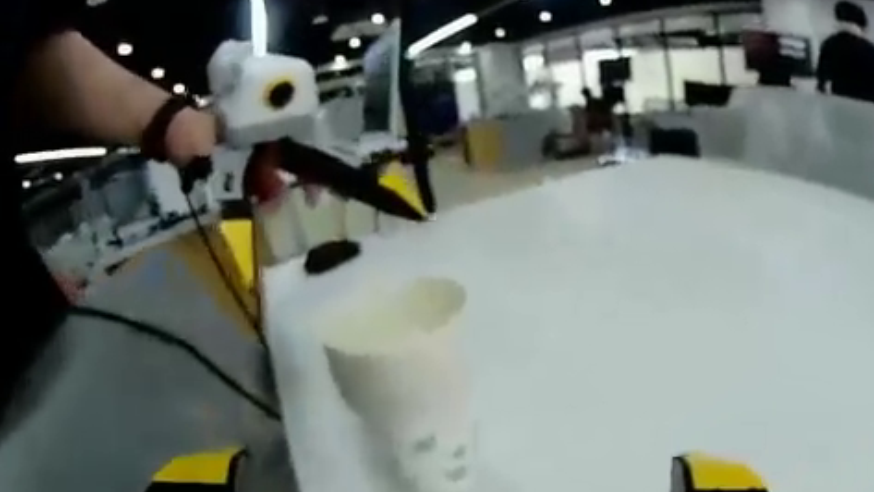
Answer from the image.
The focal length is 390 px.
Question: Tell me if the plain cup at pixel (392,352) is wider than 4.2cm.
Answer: yes

